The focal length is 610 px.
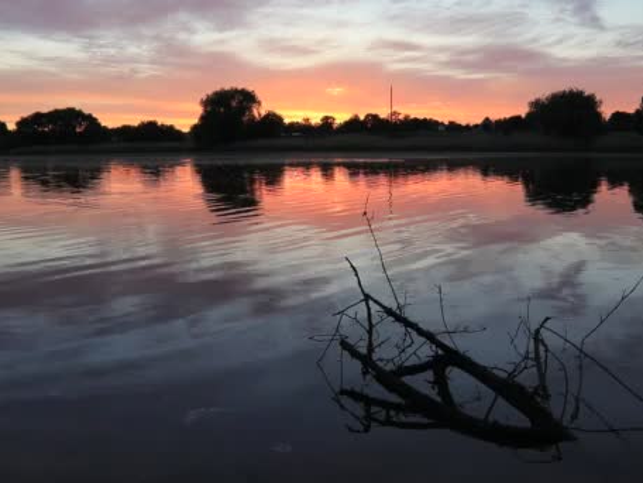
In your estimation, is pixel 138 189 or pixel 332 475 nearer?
pixel 332 475

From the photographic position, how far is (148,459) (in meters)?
5.33

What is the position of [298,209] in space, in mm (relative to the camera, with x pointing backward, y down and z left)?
(-23850, -1240, 911)

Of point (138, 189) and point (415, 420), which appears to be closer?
point (415, 420)

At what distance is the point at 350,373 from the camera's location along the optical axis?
7.27 metres

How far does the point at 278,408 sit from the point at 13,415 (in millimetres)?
2664

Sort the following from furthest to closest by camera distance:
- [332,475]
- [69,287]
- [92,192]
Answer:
[92,192]
[69,287]
[332,475]

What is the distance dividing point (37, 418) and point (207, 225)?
13.5 meters

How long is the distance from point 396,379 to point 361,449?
110 cm

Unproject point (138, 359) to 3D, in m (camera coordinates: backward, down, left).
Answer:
(-7.65, 1.48, 2.30)

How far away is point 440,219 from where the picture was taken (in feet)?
67.8

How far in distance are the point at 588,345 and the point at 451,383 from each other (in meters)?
2.41

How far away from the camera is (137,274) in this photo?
12.3 metres

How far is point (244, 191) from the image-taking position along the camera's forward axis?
32486 millimetres

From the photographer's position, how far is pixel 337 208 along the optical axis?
24494 millimetres

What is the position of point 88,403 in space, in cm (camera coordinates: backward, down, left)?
(-641, 170, 246)

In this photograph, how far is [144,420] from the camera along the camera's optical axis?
6062 millimetres

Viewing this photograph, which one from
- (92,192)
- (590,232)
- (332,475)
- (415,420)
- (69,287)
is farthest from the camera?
(92,192)

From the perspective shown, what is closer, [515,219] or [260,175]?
[515,219]

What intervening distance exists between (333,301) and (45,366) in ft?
15.1

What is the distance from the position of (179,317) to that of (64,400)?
302 centimetres

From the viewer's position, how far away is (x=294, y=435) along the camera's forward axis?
18.9 feet

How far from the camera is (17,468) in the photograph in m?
5.17
